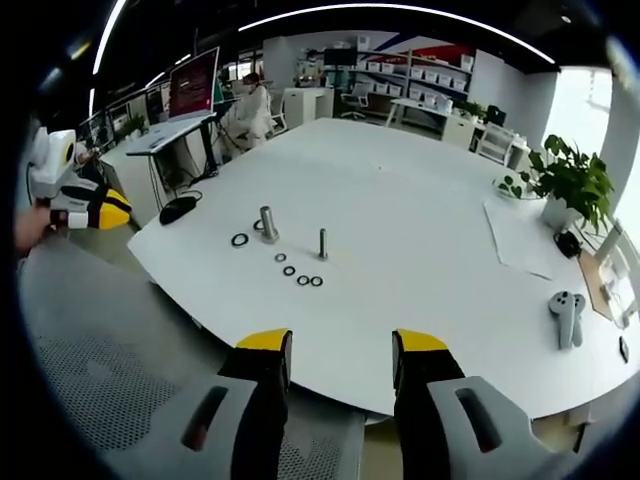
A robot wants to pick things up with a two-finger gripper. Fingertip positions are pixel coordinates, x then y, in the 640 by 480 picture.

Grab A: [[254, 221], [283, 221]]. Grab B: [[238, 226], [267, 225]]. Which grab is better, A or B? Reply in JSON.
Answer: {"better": "A", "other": "finger_hits_object"}

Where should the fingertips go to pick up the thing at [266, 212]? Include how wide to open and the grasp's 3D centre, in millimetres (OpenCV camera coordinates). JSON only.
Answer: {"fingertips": [[257, 227], [274, 216]], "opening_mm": 39, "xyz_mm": [-119, -30, 358]}

